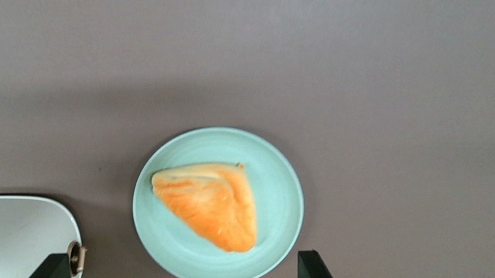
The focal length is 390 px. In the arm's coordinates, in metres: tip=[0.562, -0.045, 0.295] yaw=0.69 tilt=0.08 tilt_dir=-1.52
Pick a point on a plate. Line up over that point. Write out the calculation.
Plate: pixel (283, 198)
Spot straight below the gripper: (217, 114)
Error right in the picture ≈ 0.078 m
Error up in the picture ≈ -0.101 m
Picture right, in the arm's axes = (cos(yaw), sin(yaw)) = (cos(0.69), sin(0.69)) = (0.771, 0.637)
Picture up, in the arm's axes = (-sin(yaw), cos(yaw)) = (-0.637, 0.771)
Move = error right * picture right + error up * picture up = 0.078 * (0.771, 0.637) + (-0.101) * (-0.637, 0.771) = (0.124, -0.028) m
Target = tip + move = (0.562, -0.045) + (0.124, -0.028) = (0.686, -0.073) m
Length of the move = sqrt(0.124^2 + (-0.028)^2) = 0.127 m
Lined up before the move (within 0.02 m)? 0.127 >= 0.02, so no
